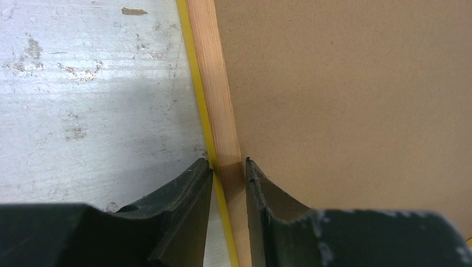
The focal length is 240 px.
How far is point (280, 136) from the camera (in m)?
0.167
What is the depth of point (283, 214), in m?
0.067
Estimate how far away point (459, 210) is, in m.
0.272
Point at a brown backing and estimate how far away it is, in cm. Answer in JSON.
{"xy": [349, 69], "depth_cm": 17.9}
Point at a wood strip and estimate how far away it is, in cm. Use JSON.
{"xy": [202, 13], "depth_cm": 13.0}
